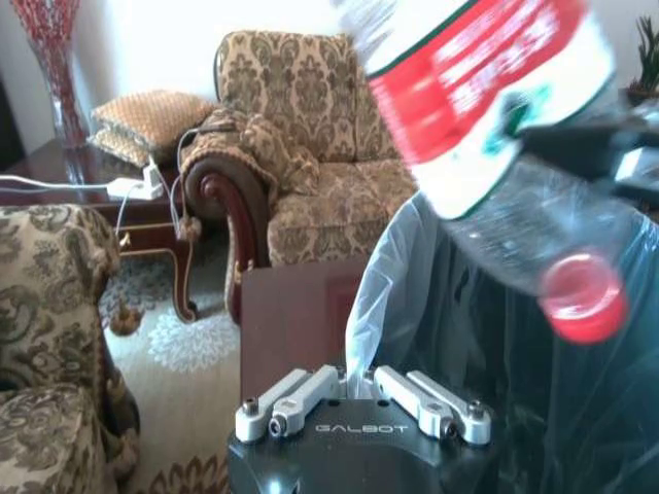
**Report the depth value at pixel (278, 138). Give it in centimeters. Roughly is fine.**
163 centimeters

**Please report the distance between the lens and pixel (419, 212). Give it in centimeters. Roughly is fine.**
23 centimeters

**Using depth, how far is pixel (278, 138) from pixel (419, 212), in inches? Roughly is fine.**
59 inches

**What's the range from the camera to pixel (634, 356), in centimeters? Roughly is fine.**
22 centimeters

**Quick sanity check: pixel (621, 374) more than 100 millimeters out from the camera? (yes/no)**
Yes

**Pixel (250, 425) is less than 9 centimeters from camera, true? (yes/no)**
No

